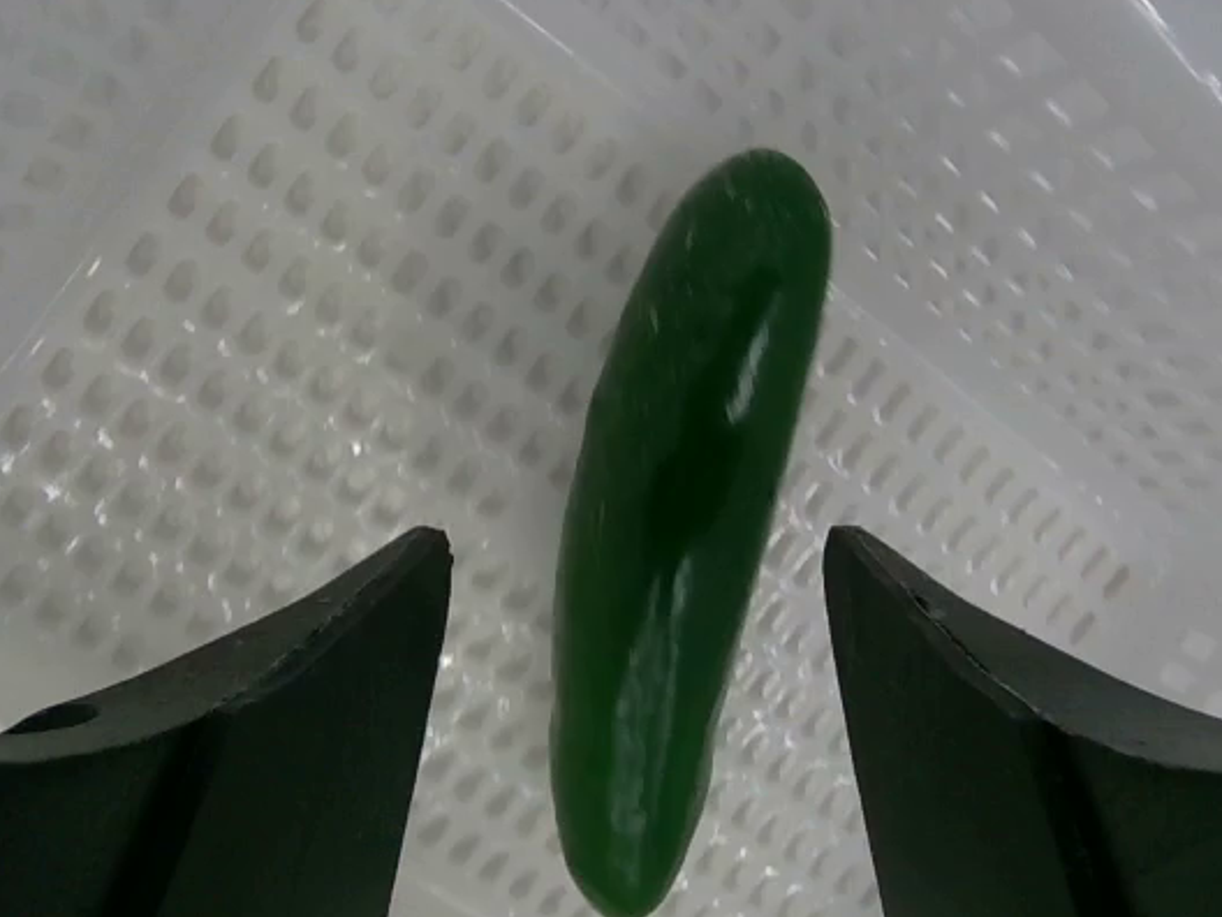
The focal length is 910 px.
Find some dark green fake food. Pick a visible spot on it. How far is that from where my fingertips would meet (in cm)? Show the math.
Where the fingertips would meet: at (634, 543), depth ≈ 14.9 cm
Dark green fake food: at (690, 422), depth ≈ 16.0 cm
Ahead = object depth - fingertip depth = 16.0 - 14.9 = 1.1 cm
Right of the fingertips ≈ 1.0 cm
Down from the fingertips ≈ -2.0 cm
Straight-line distance = √(ahead² + right² + down²) = √(1.1² + 1.0² + (-2.0)²) = 2.5 cm
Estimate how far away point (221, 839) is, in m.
0.071
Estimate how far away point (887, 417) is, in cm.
22.9
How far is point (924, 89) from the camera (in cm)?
15.5
